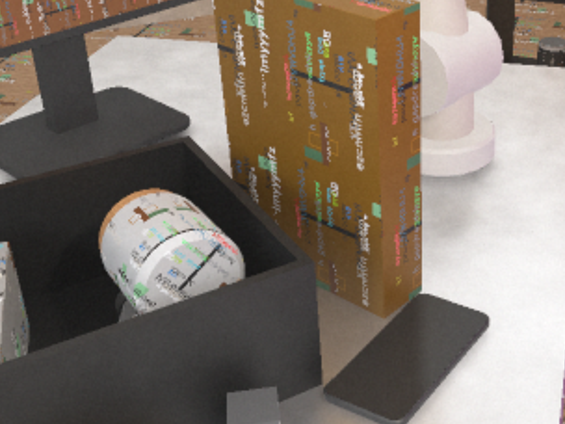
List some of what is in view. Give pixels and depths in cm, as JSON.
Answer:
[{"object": "phone", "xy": [407, 359], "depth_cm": 81.5}, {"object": "box", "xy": [328, 121], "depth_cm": 82.3}]

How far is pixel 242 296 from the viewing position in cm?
73.6

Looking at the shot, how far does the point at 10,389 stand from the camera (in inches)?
26.97

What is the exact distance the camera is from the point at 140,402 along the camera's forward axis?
73.8 centimetres

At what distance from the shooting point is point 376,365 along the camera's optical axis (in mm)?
813

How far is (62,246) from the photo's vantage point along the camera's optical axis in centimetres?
94.3

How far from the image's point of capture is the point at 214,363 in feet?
2.468

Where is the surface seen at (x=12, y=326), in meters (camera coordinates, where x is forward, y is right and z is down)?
(0.817, -0.205, 0.087)

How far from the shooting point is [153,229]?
2.540ft

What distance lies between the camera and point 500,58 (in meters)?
1.079
